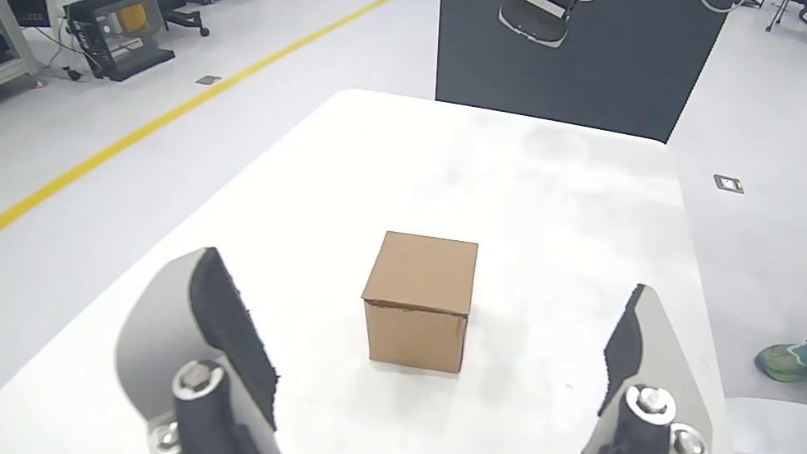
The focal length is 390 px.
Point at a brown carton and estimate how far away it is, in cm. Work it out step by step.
Location: (421, 281)
Edge pixels: (406, 365), (426, 237)
Span in the image = √((426 - 406)² + (365 - 237)²) = 130 px
Actual span ≈ 11.1 cm
Depth = focal length × actual span / span in the image = 390 × 11.1 / 130 = 33.3 cm
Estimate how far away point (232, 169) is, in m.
1.673
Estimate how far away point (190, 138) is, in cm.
184.5
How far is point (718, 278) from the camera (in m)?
1.378
